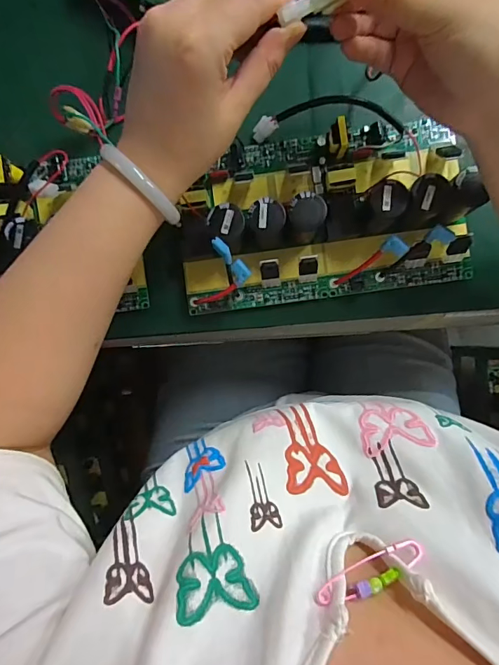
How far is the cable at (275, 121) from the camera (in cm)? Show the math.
Edge pixels: (252, 132), (404, 126)
True size ≈ 12.6 cm
Size in pixels = √((404 − 252)² + (132 − 126)²) = 152 px
Focal length ≈ 420 px
Distance from the camera = focal length × true size / size in pixels = 420 × 12.6 / 152 = 34.8 cm
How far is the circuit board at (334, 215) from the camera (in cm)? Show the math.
Edge pixels: (186, 230), (485, 190)
True size ≈ 24.2 cm
Size in pixels = √((485 − 186)² + (230 − 190)²) = 302 px
Distance from the camera = focal length × true size / size in pixels = 420 × 24.2 / 302 = 33.7 cm
